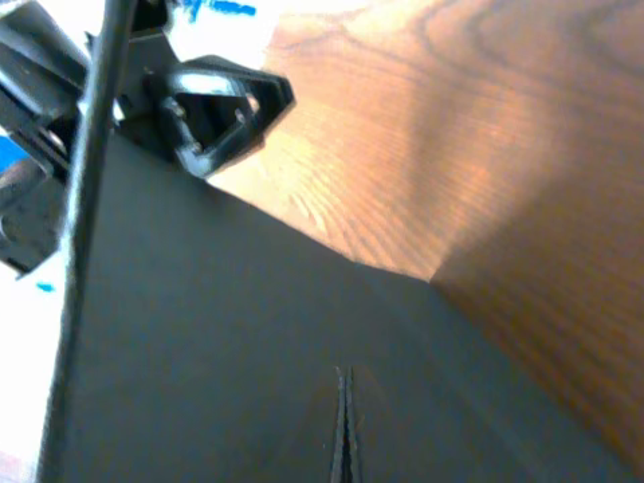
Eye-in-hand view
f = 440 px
**Which is the more faraway one, the spot at pixel (631, 370) or the spot at pixel (10, 244)? Answer in JSON.**
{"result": "spot at pixel (10, 244)"}

**Find the distance between the spot at pixel (612, 188) and the camera. I need it in inches. Answer in JSON.**
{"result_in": 9.8}

**i need the depth for the spot at pixel (596, 305)
I need it in inches. Answer in JSON.**
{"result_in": 9.6}

**Checking: how far is the spot at pixel (615, 434) from my camera right now in inches? Answer in JSON.**
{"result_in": 8.8}

**Say whether the spot at pixel (193, 167) sits closer to the lens than the spot at pixel (349, 23) does. Answer in JSON.**
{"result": true}

**So how far is the spot at pixel (615, 434) from the spot at pixel (631, 370) in inches? Answer in JSON.**
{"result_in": 1.4}

